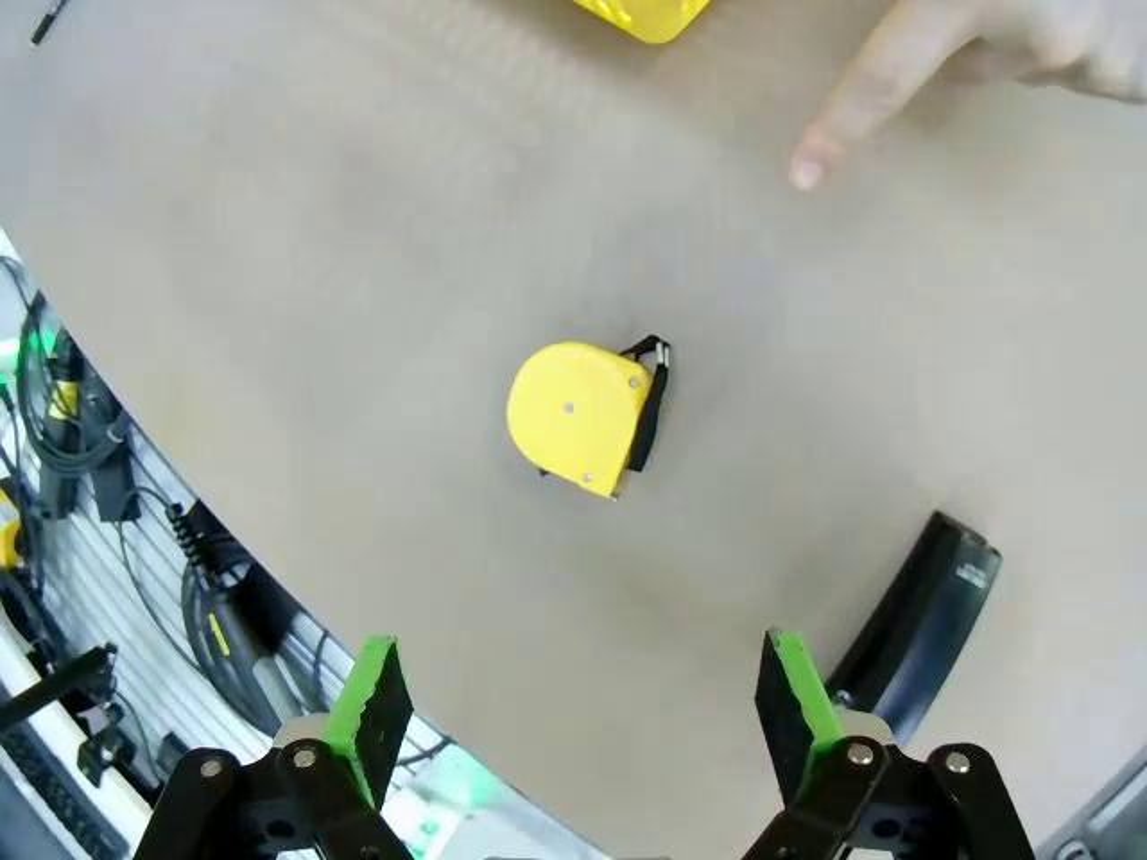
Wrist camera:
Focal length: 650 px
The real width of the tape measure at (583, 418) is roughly 6 cm.
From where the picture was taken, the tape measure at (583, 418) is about 27 cm away.
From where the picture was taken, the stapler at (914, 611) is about 25 cm away.
